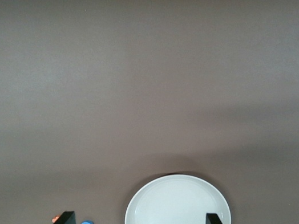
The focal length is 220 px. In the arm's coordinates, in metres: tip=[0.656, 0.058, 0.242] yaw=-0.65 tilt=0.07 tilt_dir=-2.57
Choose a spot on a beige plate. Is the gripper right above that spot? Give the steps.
Beige plate: at (178, 220)
Spot straight below the gripper: (153, 145)
Offset right in the image: about 0.046 m
Offset up in the image: about -0.151 m
Image right, in the arm's axes = (cos(yaw), sin(yaw)) = (cos(-0.65), sin(-0.65)) = (0.796, -0.605)
Image up, in the arm's axes = (-sin(yaw), cos(yaw)) = (0.605, 0.796)
Move = offset right * image right + offset up * image up = 0.046 * (0.796, -0.605) + (-0.151) * (0.605, 0.796) = (-0.055, -0.148) m
New position = tip + move = (0.656, 0.058) + (-0.055, -0.148) = (0.601, -0.090) m
Distance to move = sqrt((-0.055)^2 + (-0.148)^2) = 0.158 m
Lined up (within 0.02 m)? 0.158 >= 0.02, so no
